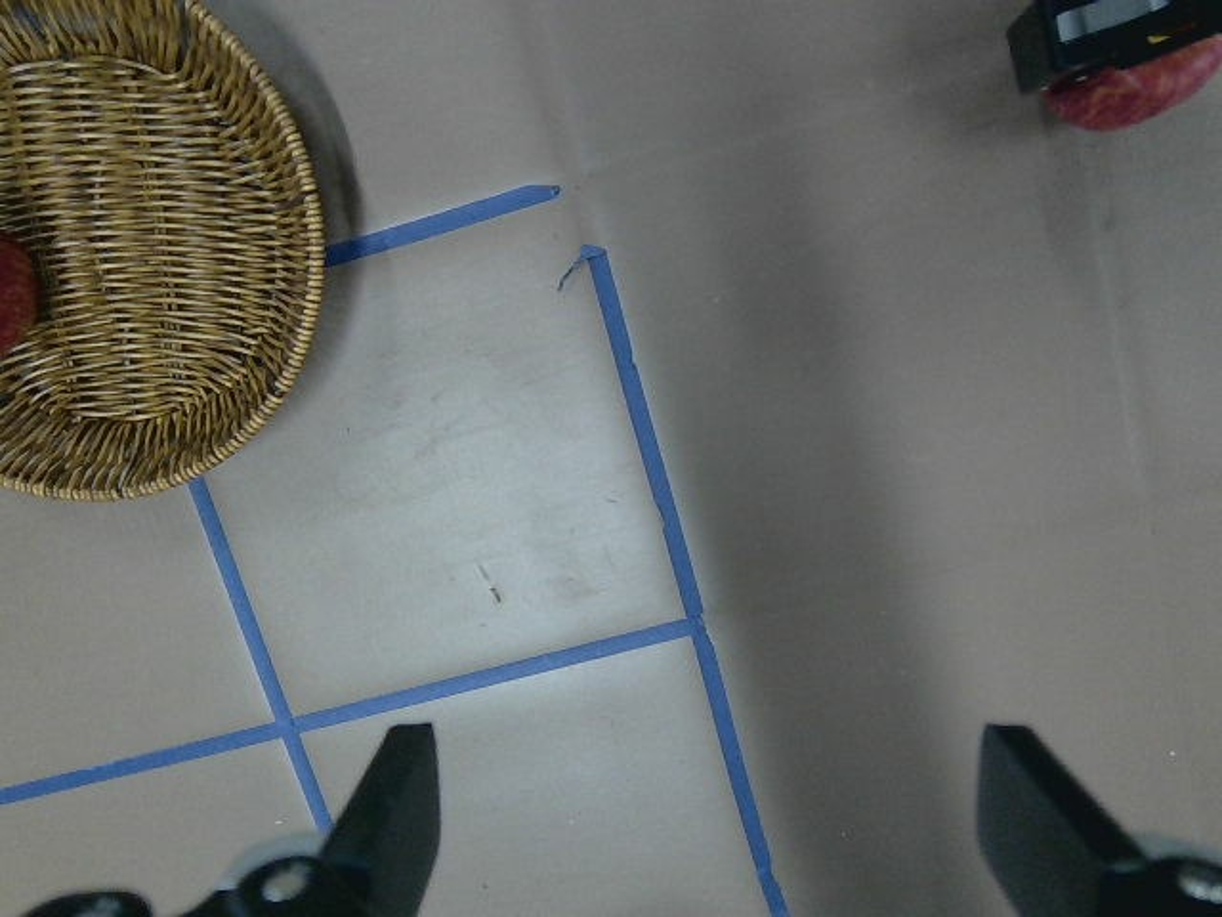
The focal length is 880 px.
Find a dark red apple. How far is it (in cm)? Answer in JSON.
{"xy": [20, 285], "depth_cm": 41.3}
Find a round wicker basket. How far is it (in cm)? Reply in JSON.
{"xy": [159, 195], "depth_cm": 43.2}
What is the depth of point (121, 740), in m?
0.493
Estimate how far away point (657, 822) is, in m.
0.493
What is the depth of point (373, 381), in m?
0.451
